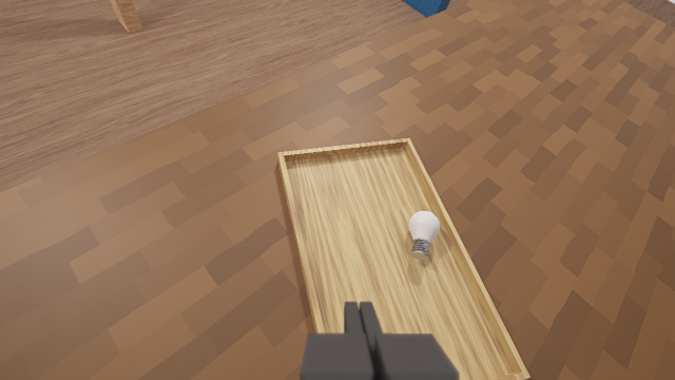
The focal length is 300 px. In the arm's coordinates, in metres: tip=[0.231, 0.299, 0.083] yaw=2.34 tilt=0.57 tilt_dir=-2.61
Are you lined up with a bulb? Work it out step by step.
Bulb: at (423, 232)
Where the gripper would land: (322, 343)
Offset right in the picture ≈ 0.083 m
Offset up in the picture ≈ 0.086 m
Picture right, in the arm's axes = (cos(yaw), sin(yaw)) = (cos(2.34), sin(2.34)) = (-0.696, 0.718)
Picture up, in the arm's axes = (-sin(yaw), cos(yaw)) = (-0.718, -0.696)
Move = offset right × picture right + offset up × picture up = 0.083 × (-0.696, 0.718) + 0.086 × (-0.718, -0.696) = (-0.120, 0.000) m
Target = tip + move = (0.231, 0.299) + (-0.120, 0.000) = (0.111, 0.299) m
Distance to move = √((-0.120)² + 0.000²) = 0.120 m
Lined up (within 0.02 m)? 0.120 ≥ 0.02, so no
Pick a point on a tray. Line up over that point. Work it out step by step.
Tray: at (375, 261)
Where the gripper would land: (322, 343)
Offset right in the picture ≈ 0.046 m
Offset up in the picture ≈ 0.066 m
Picture right, in the arm's axes = (cos(yaw), sin(yaw)) = (cos(2.34), sin(2.34)) = (-0.696, 0.718)
Picture up, in the arm's axes = (-sin(yaw), cos(yaw)) = (-0.718, -0.696)
Move = offset right × picture right + offset up × picture up = 0.046 × (-0.696, 0.718) + 0.066 × (-0.718, -0.696) = (-0.079, -0.013) m
Target = tip + move = (0.231, 0.299) + (-0.079, -0.013) = (0.152, 0.286) m
Distance to move = √((-0.079)² + (-0.013)²) = 0.080 m
Lined up to begin with (within 0.02 m)? 0.080 ≥ 0.02, so no
